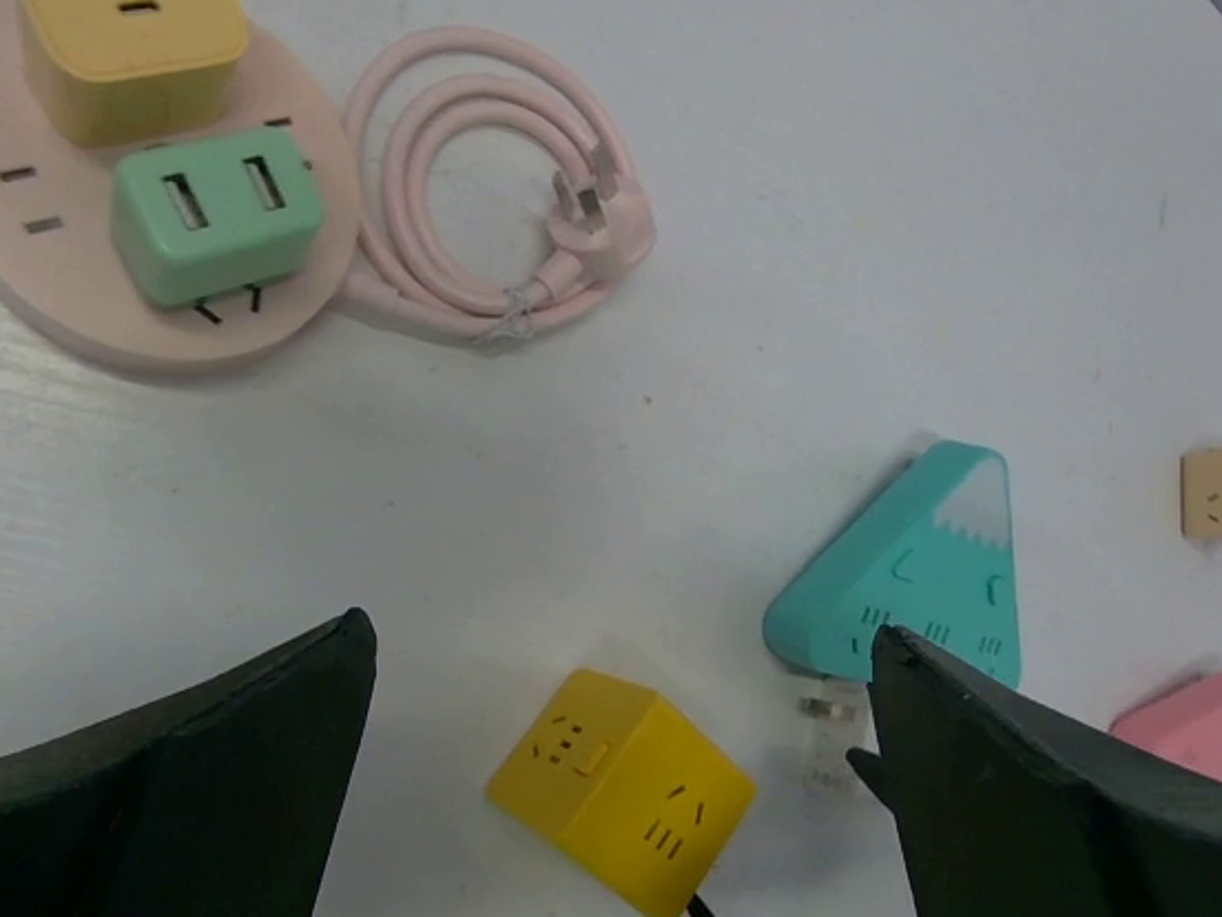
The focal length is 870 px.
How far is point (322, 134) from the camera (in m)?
0.248
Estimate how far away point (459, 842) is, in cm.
30.9
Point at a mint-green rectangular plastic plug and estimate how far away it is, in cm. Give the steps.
Location: (218, 215)
Opposite edges: (197, 143), (236, 288)
Span in the image = sqrt((236 - 197)^2 + (288 - 143)^2) = 150 px
Real span: about 3.6 cm
Depth = focal length * real span / span in the image = 870 * 3.6 / 150 = 20.9 cm
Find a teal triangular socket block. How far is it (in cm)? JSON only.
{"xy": [919, 563], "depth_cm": 38.1}
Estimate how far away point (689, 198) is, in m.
0.355
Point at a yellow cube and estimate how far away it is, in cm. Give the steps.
Location: (616, 776)
Opposite edges: (538, 720), (717, 854)
Span in the image = sqrt((717 - 538)^2 + (854 - 720)^2) = 224 px
Real span: about 7.8 cm
Depth = focal length * real span / span in the image = 870 * 7.8 / 224 = 30.3 cm
